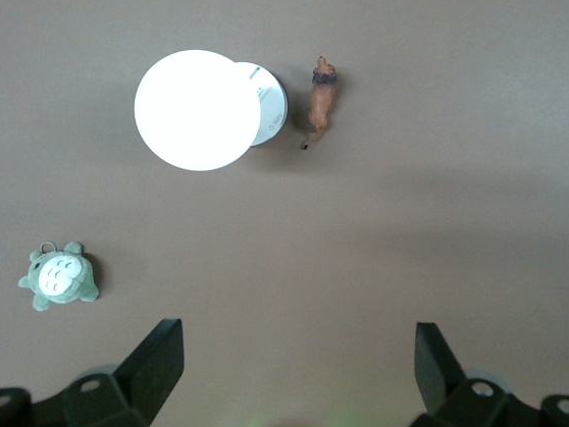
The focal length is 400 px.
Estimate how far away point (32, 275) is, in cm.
59.6
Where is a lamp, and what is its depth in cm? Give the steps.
Location: (206, 107)
Opposite edges: (192, 169), (224, 56)
Size in pixels = sqrt((224 - 192)**2 + (169 - 56)**2) = 117 px
Real size ~ 11.1 cm
Depth = focal length * real size / size in pixels = 400 * 11.1 / 117 = 37.9 cm
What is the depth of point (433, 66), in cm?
57.8
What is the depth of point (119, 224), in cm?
62.7
